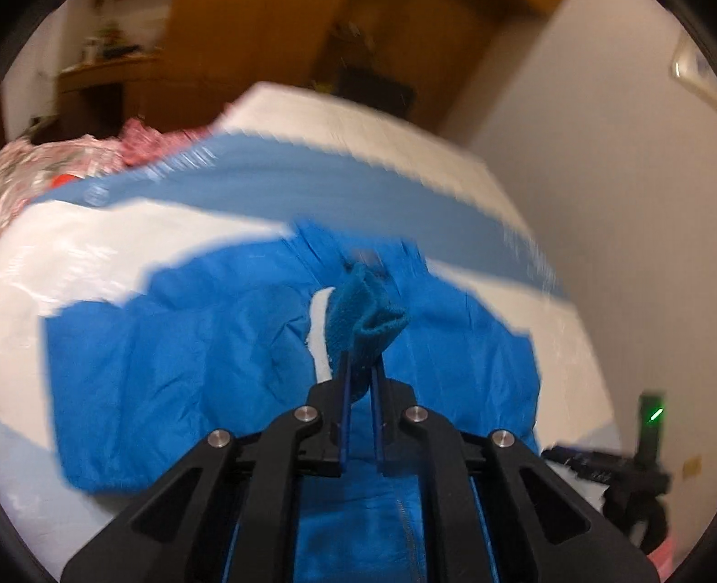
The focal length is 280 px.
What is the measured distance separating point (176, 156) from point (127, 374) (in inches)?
15.32

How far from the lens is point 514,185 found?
142.9 cm

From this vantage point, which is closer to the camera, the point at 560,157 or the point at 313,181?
the point at 313,181

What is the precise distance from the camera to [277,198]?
1.303ft

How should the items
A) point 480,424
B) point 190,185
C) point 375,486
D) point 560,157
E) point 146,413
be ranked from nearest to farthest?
point 146,413, point 375,486, point 480,424, point 190,185, point 560,157

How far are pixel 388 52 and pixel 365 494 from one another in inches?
103.48

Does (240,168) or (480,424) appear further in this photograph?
(240,168)

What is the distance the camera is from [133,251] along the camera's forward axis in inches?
9.96

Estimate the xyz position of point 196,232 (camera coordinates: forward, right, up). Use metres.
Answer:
(0.304, -0.202, 0.073)

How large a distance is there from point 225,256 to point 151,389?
160 millimetres

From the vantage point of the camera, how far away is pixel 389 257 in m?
0.391

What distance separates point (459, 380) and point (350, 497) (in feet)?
0.615

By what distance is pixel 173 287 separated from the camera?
22.8cm

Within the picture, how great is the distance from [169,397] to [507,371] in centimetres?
39.8

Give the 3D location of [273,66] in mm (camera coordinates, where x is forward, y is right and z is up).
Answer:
(1299, -544, 1435)

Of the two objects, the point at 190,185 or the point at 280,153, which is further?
the point at 280,153

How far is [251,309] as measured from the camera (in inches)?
10.34

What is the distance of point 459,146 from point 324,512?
8.051ft

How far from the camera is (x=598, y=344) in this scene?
0.695m

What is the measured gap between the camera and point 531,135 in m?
1.276

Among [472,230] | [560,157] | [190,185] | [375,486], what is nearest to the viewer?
[375,486]

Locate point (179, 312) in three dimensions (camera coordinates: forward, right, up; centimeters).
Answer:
(22.0, -16.5, -1.9)

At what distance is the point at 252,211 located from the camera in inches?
14.20
